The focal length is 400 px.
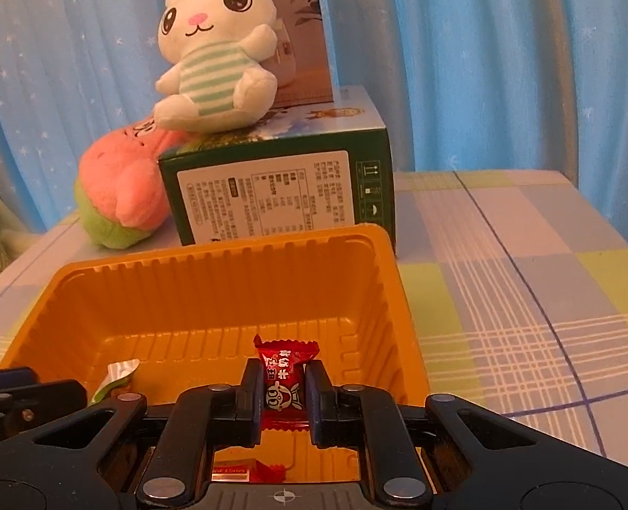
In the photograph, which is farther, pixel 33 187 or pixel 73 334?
pixel 33 187

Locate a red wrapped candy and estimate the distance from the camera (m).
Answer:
(285, 375), 0.130 m

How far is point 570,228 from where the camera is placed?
39.1 cm

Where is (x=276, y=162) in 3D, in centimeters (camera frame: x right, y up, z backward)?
(-3.1, 7.7, -33.7)

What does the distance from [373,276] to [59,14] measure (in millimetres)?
965

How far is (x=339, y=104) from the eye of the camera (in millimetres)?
420

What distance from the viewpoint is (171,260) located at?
0.966 ft

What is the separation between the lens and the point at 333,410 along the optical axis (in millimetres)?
95

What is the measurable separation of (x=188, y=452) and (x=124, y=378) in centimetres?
21.8

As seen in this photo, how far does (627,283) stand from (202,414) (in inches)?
15.29

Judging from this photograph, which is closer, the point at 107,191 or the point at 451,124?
the point at 107,191

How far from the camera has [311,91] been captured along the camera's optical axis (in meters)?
0.43

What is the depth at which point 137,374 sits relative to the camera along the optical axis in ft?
0.94

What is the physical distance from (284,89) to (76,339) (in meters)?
0.33

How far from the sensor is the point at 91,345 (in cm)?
30.4

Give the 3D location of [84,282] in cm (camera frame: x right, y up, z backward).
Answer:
(-18.9, -2.2, -30.2)

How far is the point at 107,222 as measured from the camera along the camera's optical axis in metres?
0.43

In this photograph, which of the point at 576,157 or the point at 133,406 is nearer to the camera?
the point at 133,406
